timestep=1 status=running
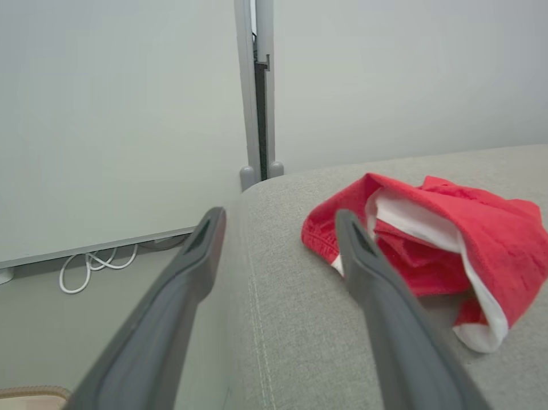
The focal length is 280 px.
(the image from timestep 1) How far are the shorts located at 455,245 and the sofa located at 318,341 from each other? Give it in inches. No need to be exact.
5 inches
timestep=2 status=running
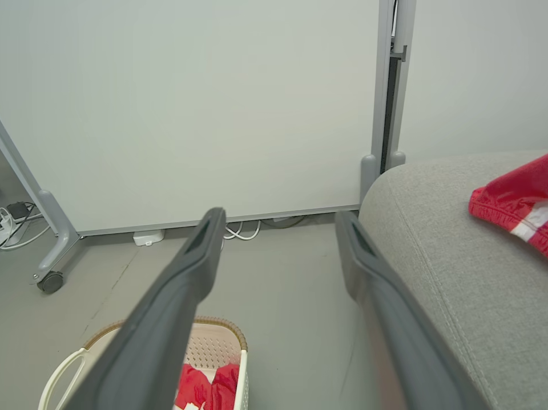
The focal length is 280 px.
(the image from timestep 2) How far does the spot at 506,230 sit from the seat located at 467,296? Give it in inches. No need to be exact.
3 inches
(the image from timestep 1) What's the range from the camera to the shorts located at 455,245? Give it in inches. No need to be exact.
7 inches
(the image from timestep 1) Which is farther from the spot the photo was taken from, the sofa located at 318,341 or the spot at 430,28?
The spot at 430,28
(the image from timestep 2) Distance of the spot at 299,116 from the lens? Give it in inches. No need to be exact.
28 inches
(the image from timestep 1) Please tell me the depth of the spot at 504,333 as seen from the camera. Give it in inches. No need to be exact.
7 inches
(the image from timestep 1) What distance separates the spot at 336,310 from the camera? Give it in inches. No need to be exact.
10 inches
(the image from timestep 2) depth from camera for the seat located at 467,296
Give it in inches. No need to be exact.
10 inches
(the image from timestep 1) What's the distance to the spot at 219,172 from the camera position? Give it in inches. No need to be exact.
29 inches
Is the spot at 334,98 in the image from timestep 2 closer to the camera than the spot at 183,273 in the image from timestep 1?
No
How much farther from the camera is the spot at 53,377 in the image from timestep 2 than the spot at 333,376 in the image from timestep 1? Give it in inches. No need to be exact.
9 inches
